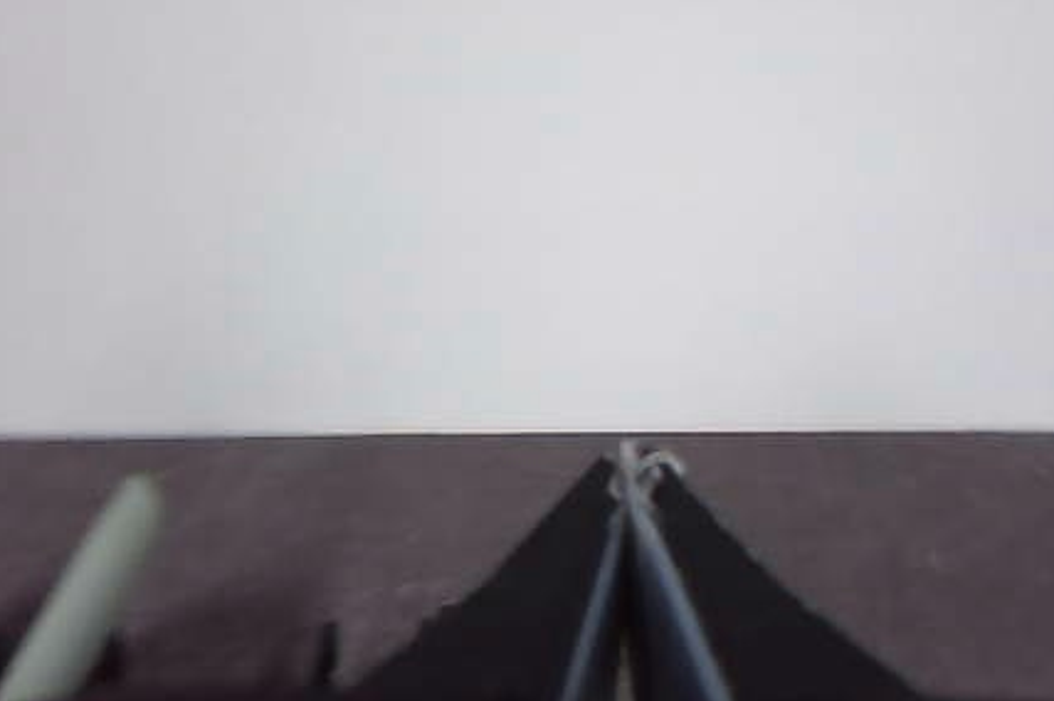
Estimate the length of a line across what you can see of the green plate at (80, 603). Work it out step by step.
Real span ≈ 3.3 cm
Edge pixels: (53, 590), (117, 628)
Span in the image = sqrt((117 - 53)^2 + (628 - 590)^2) = 74 px
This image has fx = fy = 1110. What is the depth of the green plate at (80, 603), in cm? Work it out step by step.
Distance = focal length * real span / span in the image = 1110 * 3.3 / 74 = 49.5 cm
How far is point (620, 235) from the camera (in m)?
0.84
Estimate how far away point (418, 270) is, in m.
0.85
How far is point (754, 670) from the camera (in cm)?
8.3
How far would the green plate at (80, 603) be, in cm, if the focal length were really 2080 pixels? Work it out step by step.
Distance = focal length * real span / span in the image = 2080 * 3.3 / 74 = 92.8 cm
